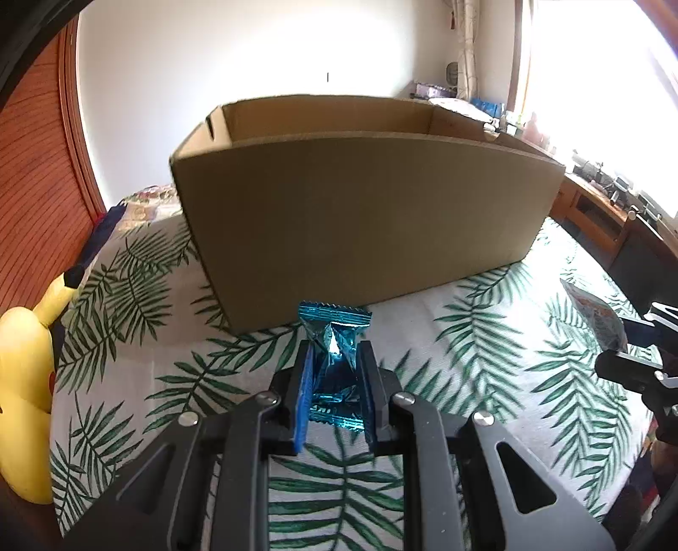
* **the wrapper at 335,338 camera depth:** 0.117 m
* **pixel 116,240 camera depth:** 0.240 m
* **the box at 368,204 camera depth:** 0.121 m
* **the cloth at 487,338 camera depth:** 0.169 m
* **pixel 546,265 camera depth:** 0.237 m
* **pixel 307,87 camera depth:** 1.461 m
